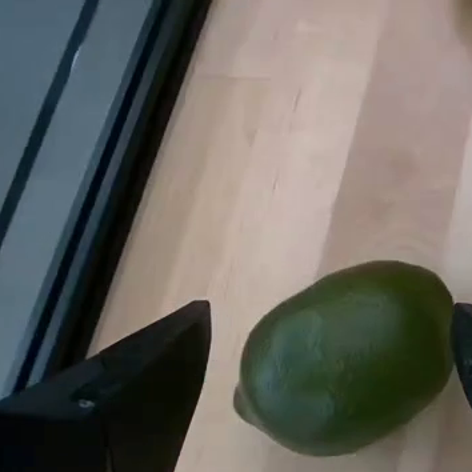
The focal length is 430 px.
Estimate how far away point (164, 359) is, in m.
0.076
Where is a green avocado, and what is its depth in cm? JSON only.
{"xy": [347, 368], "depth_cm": 12.2}
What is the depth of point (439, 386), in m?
0.124
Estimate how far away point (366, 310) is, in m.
0.127
